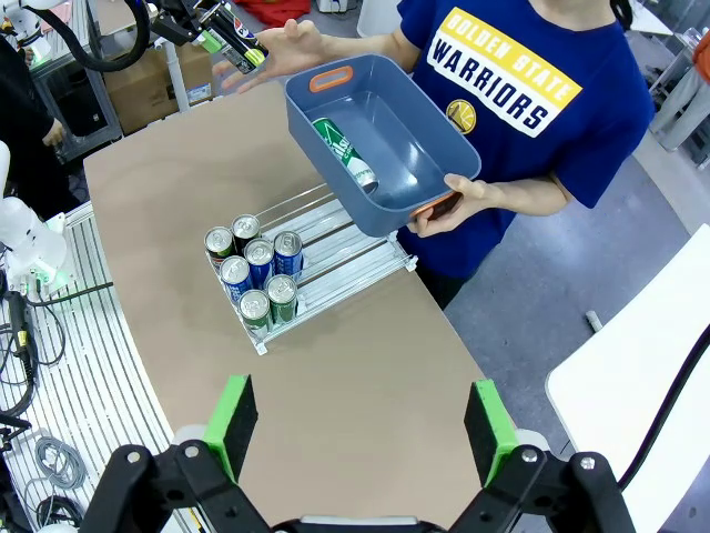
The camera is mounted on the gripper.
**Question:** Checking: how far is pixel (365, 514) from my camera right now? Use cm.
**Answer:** It's roughly 65.1cm from the lens.

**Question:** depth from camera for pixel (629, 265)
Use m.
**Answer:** The camera is 2.072m from pixel (629, 265).

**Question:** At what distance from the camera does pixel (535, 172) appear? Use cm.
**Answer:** I'd estimate 63.9cm.

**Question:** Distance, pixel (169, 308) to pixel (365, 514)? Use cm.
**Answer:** Best guess: 55.9cm.

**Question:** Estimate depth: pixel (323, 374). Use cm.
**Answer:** About 74.7cm.

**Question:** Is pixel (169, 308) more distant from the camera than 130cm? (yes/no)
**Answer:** No

